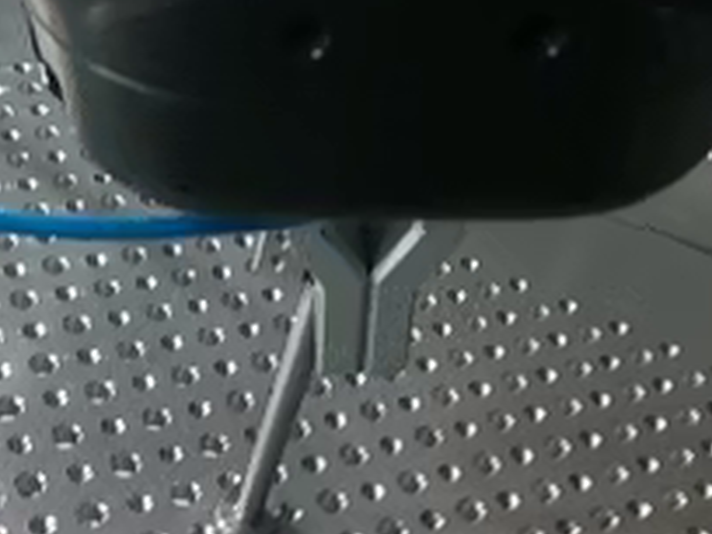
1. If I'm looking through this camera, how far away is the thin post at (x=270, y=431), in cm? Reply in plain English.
The depth of the thin post at (x=270, y=431) is 27.1 centimetres.
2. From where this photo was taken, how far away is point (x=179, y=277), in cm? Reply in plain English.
The z-distance from the camera to point (x=179, y=277) is 37.1 centimetres.
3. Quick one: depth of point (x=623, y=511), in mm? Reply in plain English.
The distance between the lens and point (x=623, y=511) is 345 millimetres.
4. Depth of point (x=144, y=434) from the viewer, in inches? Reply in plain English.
Point (x=144, y=434) is at a depth of 12.5 inches.
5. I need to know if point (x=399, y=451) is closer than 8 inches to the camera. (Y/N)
N
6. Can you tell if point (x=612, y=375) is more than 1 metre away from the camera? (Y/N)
N
